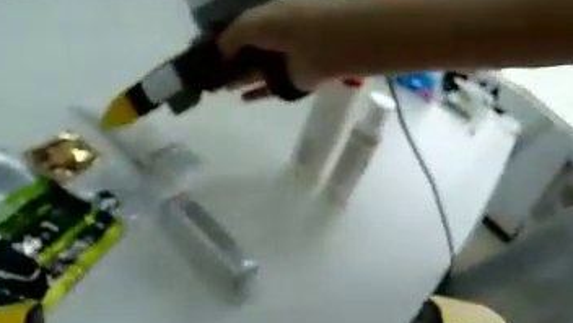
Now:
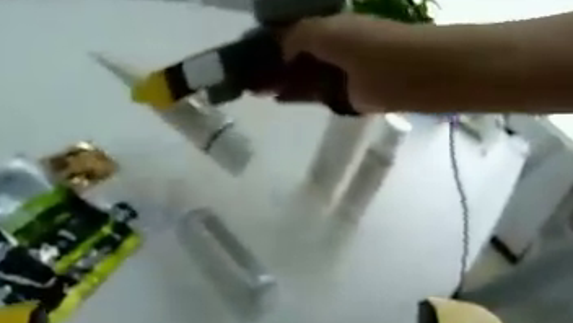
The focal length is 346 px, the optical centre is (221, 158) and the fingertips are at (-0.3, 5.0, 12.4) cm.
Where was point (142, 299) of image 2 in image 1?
[127, 287]
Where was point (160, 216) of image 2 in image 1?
[141, 203]
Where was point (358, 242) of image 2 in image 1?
[347, 222]
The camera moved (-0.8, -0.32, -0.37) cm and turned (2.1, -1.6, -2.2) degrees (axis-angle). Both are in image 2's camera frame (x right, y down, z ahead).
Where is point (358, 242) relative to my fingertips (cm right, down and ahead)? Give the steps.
Match in image 1: (347, 222)
Lens distortion: too large to triangulate
Depth ≈ 33.5 cm
Right of the camera ≈ 14.4 cm
Down from the camera ≈ 8.7 cm
Offset = (right, down, depth) - fingertips = (14.4, 8.7, 33.5) - (-0.3, 5.0, 12.4) = (14.7, 3.7, 21.1) cm
Would closing now pinch that exact spot? no
